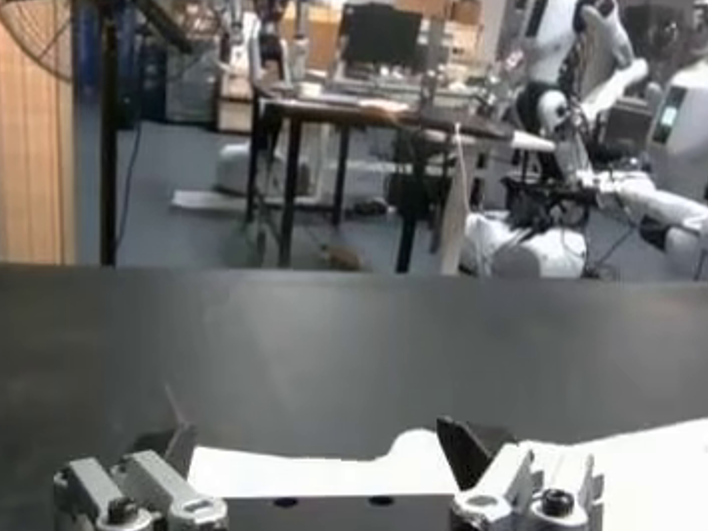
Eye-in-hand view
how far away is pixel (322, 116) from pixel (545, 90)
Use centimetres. 115.8
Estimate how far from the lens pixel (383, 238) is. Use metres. 3.592
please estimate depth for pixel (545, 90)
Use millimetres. 2895
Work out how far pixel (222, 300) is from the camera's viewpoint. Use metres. 0.572
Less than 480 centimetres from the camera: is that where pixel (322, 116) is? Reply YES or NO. YES.
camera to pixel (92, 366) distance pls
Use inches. 17.4
